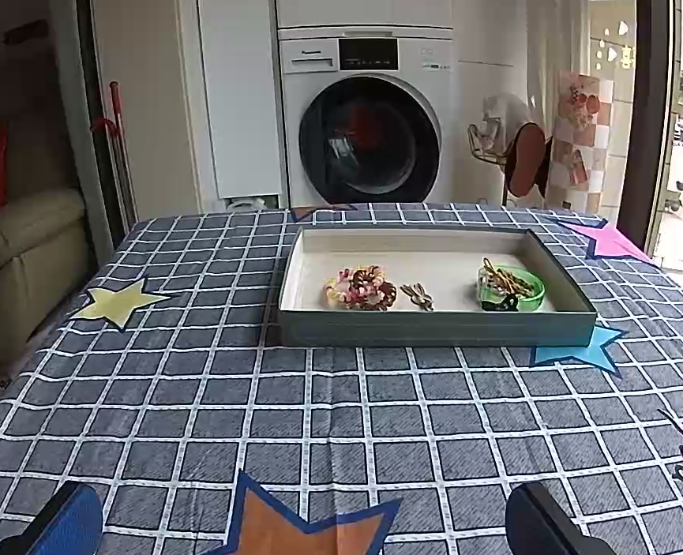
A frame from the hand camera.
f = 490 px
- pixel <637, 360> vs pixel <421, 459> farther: Pixel <637, 360>
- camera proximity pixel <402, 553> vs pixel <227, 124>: Pixel <402, 553>
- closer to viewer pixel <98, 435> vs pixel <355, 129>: Pixel <98, 435>
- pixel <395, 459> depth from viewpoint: 12.1 inches
